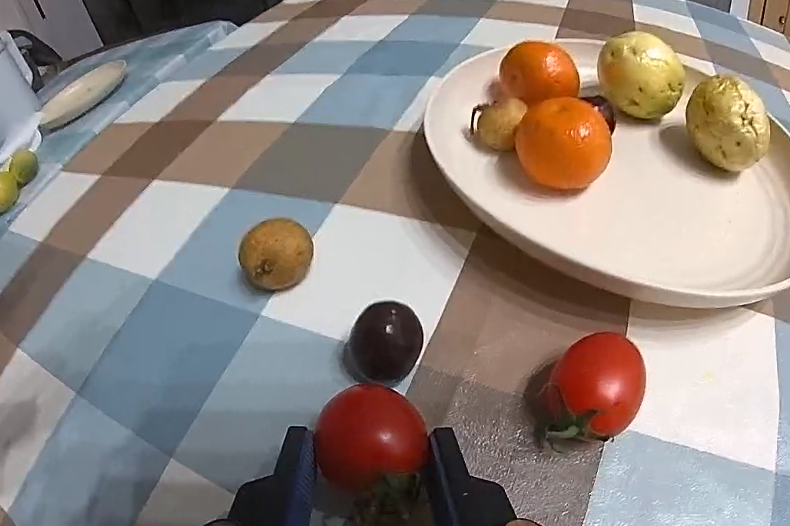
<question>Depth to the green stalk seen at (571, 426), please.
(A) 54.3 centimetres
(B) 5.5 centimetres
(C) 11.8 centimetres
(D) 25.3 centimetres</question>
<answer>C</answer>
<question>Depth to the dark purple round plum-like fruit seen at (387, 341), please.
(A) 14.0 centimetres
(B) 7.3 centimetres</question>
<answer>A</answer>
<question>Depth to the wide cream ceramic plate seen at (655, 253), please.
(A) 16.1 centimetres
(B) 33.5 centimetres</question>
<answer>A</answer>
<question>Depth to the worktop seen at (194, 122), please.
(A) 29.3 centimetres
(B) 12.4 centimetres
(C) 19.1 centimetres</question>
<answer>A</answer>
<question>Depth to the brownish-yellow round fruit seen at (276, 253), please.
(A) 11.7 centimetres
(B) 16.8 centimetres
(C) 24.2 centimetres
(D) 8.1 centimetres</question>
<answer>B</answer>
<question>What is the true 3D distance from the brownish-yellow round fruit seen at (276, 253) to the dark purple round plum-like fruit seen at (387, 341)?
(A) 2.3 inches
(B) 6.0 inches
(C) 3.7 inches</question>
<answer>A</answer>
